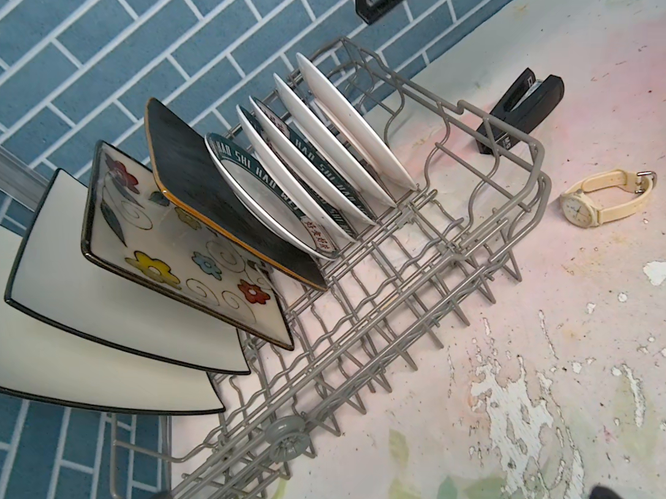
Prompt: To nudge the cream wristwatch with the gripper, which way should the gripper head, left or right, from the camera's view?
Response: right

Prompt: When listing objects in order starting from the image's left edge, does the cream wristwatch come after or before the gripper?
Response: after

